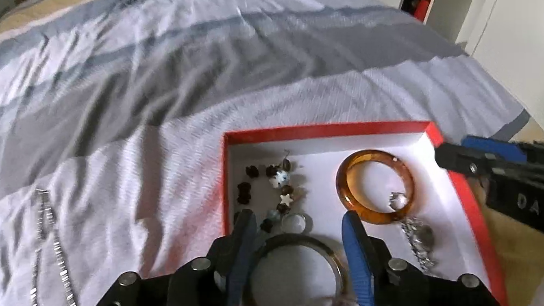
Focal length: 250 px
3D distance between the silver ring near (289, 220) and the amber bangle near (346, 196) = 5.1 centimeters
